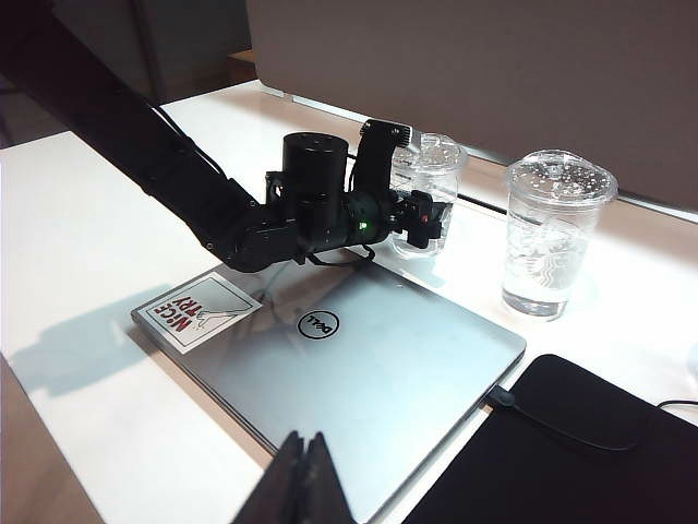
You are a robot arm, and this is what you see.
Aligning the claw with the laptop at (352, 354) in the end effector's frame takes 1 millimetre right and 224 millimetres down.
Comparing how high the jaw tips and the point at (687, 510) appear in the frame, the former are higher.
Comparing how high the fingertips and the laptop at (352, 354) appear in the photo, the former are lower.
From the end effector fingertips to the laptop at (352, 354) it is 354 millimetres.
